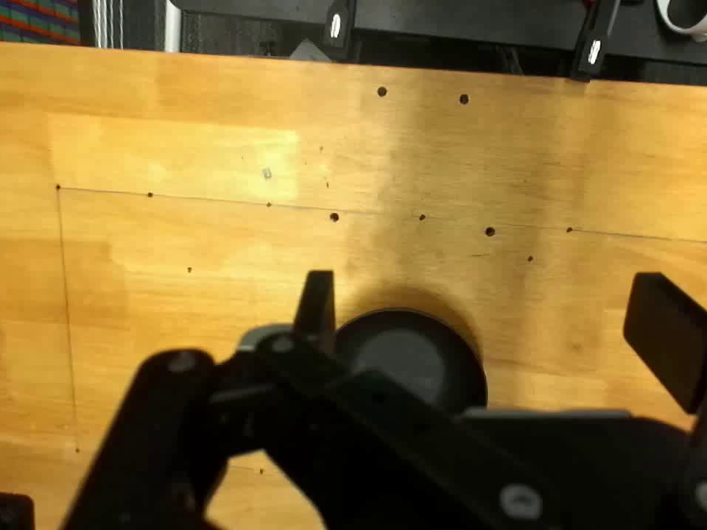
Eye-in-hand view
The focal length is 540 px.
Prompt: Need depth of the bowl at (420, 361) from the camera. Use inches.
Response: Approximately 21.9 inches

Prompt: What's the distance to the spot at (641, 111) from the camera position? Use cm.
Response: Approximately 49.8 centimeters

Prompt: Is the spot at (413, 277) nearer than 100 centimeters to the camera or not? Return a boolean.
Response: True

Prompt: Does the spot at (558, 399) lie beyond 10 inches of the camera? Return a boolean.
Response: True

